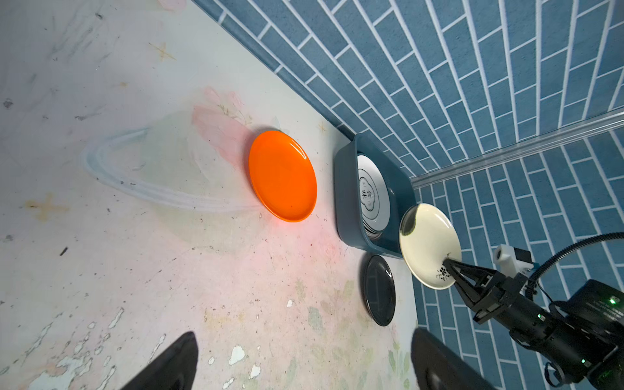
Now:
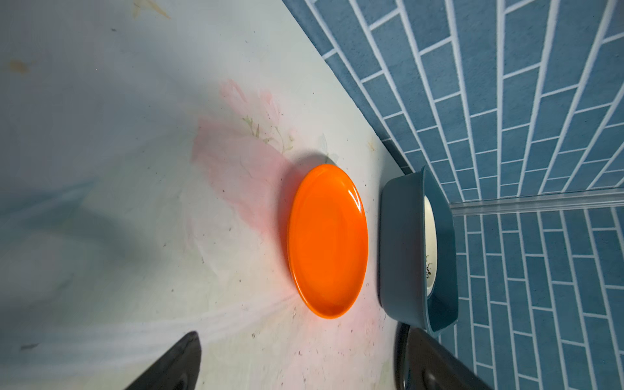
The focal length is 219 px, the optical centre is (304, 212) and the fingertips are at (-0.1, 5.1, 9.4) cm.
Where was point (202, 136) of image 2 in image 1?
[196, 113]
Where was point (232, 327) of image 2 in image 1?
[219, 208]
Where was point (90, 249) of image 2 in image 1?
[149, 154]
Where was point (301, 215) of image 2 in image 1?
[259, 158]
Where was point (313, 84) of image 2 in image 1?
[265, 87]
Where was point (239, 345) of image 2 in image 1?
[224, 219]
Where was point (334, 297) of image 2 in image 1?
[288, 210]
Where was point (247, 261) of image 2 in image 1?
[225, 178]
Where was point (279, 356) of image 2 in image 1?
[251, 236]
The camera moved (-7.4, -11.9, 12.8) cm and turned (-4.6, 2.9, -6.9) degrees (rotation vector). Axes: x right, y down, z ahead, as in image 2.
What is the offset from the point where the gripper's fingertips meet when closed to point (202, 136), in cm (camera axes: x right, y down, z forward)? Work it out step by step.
In image 1: (196, 113)
Lens distortion: small, but non-square pixels can throw off triangulation
Depth ≈ 15.1 cm
Right of the camera ≈ -7.0 cm
Down from the camera ≈ -4.9 cm
From the fingertips = (right, down, depth) - fingertips = (-7.0, -4.9, 15.1) - (-0.1, 5.1, 9.4) = (-6.9, -10.0, 5.7) cm
If I closed now, would that point be between the fingertips? no
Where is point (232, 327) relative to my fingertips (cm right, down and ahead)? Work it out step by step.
In image 1: (219, 208)
Lens distortion: small
Without the rotation = (219, 208) rotated by (4.6, -2.9, 6.9) degrees = (208, 179)
Shift in y = 179 - 327 = -148 px
Pixels from centre = 179 - 212 = -33 px
Depth = (focal length × move down - pixels from centre × move ahead) / shift = (219 × (-11.9) - (-33) × 12.8) / (-148) = (-2606.1 - (-422.4)) / (-148) = -2183.7 / (-148) = 14.8 cm
Right of the camera ≈ -4.8 cm
Down from the camera ≈ 7.2 cm
From the fingertips = (right, down, depth) - fingertips = (-4.8, 7.2, 14.8) - (-0.1, 5.1, 9.4) = (-4.7, 2.1, 5.4) cm
If I closed now, would that point be between the fingertips? no
